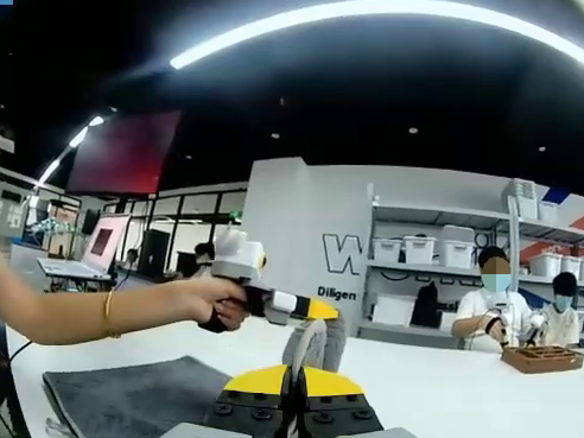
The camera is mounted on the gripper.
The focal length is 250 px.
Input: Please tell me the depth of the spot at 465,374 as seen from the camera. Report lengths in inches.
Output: 20.3 in
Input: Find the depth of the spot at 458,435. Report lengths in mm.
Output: 217 mm
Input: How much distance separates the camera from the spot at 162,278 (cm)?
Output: 254.3 cm
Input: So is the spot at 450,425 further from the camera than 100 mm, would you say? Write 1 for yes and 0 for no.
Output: 1
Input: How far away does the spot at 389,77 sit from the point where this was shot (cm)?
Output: 184.0 cm
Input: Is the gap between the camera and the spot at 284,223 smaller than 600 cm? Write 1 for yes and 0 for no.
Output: 1
